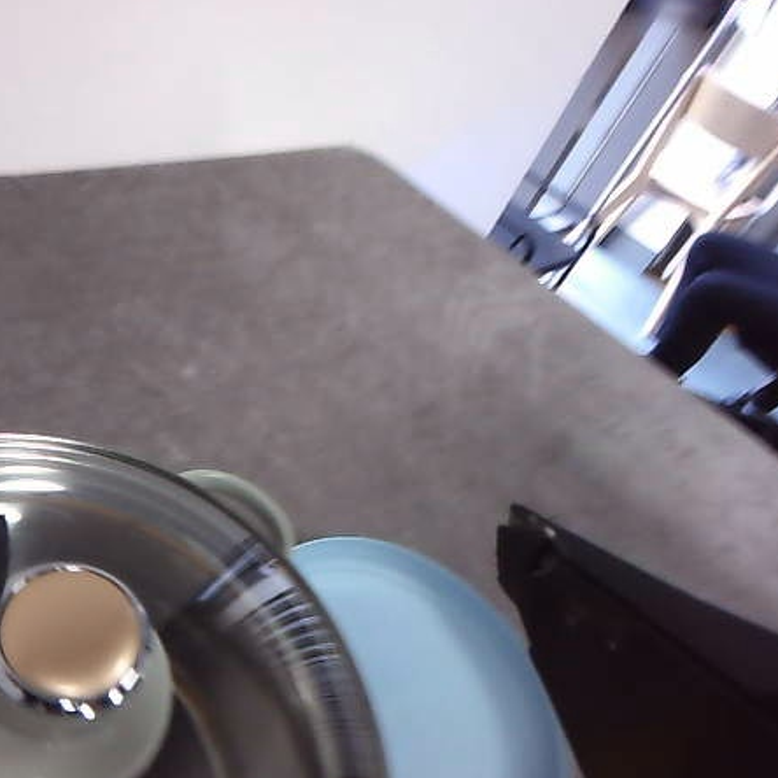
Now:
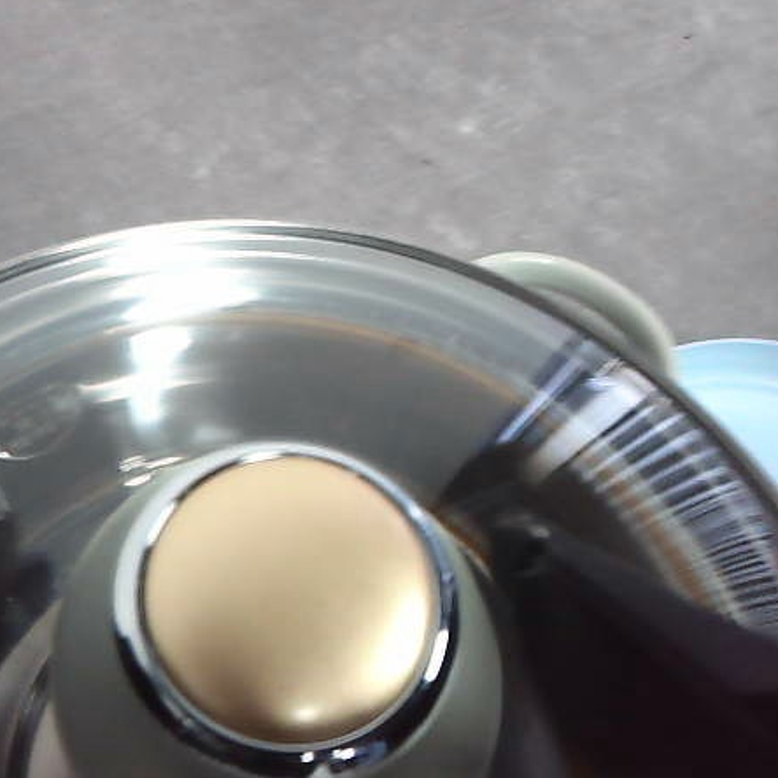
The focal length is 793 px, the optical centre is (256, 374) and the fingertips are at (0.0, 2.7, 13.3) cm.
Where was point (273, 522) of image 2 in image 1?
[64, 604]
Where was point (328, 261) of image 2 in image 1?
[93, 467]
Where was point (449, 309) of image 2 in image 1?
[172, 507]
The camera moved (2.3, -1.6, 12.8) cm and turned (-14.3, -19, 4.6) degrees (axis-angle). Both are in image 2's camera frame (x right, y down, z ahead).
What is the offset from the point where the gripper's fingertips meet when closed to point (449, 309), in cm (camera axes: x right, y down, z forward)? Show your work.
Match in image 1: (172, 507)
Lens distortion: small
Without the rotation = (172, 507) rotated by (14.3, 19, -4.6) degrees = (442, 302)
Disparity in x = 442 − 449 = -7 px, too small to triangulate
Depth ≈ 18.0 cm
Right of the camera = (x − centre x) × depth ÷ focal length = (449 − 256) × 18.0 ÷ 793 = 4.4 cm
Down from the camera = (y − centre y) × depth ÷ focal length = (309 − 374) × 18.0 ÷ 793 = -1.5 cm
From the fingertips = (right, down, depth) − fingertips = (4.4, -1.5, 18.0) − (0.0, 2.7, 13.3) = (4.4, -4.2, 4.7) cm
Between the fingers? no
